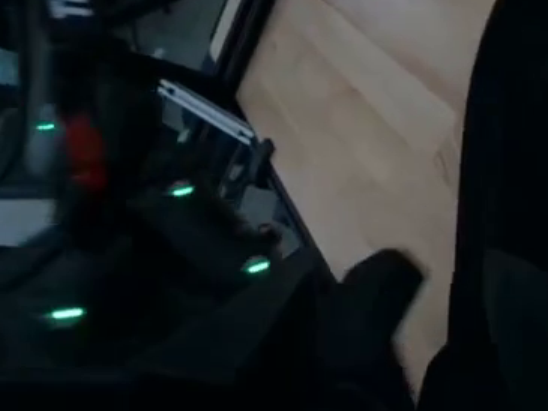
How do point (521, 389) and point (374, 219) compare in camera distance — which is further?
point (374, 219)

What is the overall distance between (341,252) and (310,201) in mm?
83

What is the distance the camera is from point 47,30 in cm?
28.1

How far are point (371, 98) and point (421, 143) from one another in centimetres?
9.1

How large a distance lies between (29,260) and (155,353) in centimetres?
20.4

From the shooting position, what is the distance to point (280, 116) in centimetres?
61.6

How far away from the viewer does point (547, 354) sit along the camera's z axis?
75 mm

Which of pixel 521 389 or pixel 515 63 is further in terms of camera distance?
pixel 515 63

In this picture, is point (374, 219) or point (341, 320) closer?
point (341, 320)

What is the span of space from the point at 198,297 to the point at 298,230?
0.278m

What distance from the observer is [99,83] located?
10.65 inches

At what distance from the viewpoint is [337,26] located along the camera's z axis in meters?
0.530

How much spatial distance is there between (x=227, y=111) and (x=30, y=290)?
504 mm

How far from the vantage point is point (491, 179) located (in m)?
0.320

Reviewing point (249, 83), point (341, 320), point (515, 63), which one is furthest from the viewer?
point (249, 83)

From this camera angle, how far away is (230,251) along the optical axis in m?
0.272

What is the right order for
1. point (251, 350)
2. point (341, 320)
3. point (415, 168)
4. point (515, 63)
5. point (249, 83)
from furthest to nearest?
1. point (249, 83)
2. point (415, 168)
3. point (515, 63)
4. point (341, 320)
5. point (251, 350)

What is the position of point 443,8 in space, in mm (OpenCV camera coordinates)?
(142, -166, 384)

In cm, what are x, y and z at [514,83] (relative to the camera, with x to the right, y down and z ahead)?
(16.7, -8.5, 31.3)

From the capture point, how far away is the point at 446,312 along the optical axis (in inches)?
13.39

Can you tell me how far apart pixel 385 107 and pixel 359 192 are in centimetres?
8.3

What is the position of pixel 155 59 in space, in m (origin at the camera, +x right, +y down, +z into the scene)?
(-0.164, -0.208, 0.717)

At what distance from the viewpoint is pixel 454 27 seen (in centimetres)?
37.1
